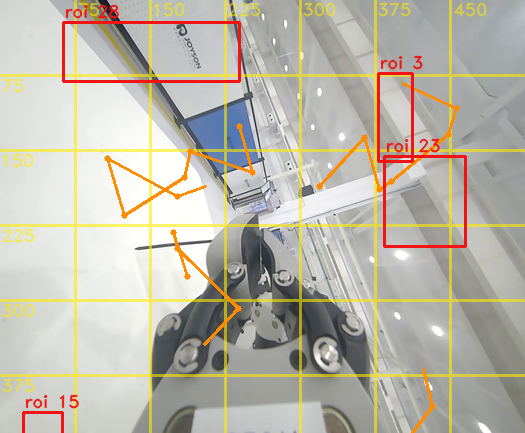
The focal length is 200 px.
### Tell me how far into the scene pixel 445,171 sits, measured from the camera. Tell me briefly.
Looks like 7.9 ft.

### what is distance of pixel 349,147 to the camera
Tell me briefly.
About 13.0 ft.

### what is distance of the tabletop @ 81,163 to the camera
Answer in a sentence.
I'd estimate 0.8 ft.

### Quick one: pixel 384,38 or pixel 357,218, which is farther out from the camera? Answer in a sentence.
The more distant is pixel 357,218.

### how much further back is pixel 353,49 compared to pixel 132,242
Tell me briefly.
Close to 9.1 ft.

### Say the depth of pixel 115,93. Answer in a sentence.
Pixel 115,93 sits about 1.1 ft away.

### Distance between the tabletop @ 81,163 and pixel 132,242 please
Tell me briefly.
Roughly 0.4 ft.

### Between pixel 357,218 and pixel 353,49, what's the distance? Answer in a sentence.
I'd say 10.5 ft.

